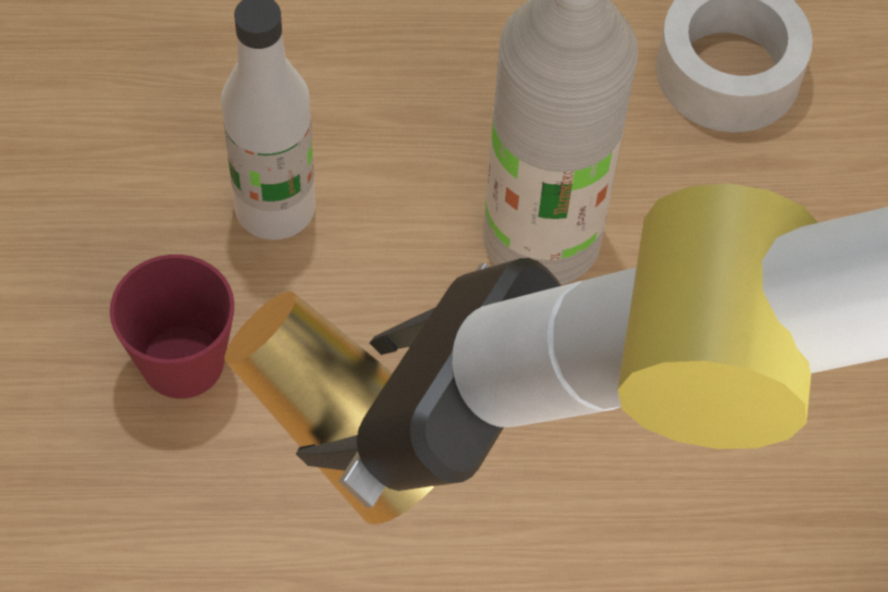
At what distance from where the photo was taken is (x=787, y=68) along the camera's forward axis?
144.7 centimetres

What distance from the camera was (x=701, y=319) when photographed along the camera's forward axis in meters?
0.70

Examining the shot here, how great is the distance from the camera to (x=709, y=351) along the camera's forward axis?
69.4cm

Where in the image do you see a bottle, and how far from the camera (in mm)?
(267,129), 1295 mm

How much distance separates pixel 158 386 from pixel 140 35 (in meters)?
0.32

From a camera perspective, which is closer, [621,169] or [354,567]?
[354,567]

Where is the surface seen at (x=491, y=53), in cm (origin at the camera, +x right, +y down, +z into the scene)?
(3.7, -18.9, 150.6)

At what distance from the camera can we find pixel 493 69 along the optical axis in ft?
4.92

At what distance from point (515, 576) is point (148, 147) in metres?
0.43

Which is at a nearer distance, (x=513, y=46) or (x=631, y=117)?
(x=513, y=46)

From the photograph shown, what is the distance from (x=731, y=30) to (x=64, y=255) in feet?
1.79

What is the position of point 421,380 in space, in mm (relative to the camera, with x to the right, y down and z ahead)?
(-10, 37, 847)

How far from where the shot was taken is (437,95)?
1485mm

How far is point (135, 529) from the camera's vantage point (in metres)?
1.30

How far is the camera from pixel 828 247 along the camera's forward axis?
2.311ft

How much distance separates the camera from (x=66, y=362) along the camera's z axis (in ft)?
4.48

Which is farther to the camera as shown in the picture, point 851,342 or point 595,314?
point 595,314

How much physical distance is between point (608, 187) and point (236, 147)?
0.26m
